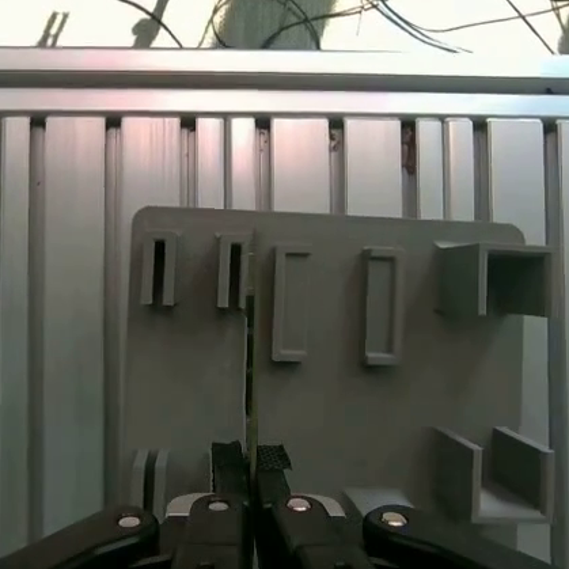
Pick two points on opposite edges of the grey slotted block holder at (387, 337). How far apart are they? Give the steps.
Actual span ≈ 20.5 cm
Edges: (127, 355), (520, 374)
Span in the image = √((520 - 127)² + (374 - 355)²) = 393 px
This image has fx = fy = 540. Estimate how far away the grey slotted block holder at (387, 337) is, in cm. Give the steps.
Depth = focal length × actual span / span in the image = 540 × 20.5 / 393 = 28.2 cm
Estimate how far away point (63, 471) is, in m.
0.277
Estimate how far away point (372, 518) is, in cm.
11.0
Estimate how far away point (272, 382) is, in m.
0.275
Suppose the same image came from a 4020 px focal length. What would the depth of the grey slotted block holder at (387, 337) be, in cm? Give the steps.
Depth = focal length × actual span / span in the image = 4020 × 20.5 / 393 = 209.7 cm
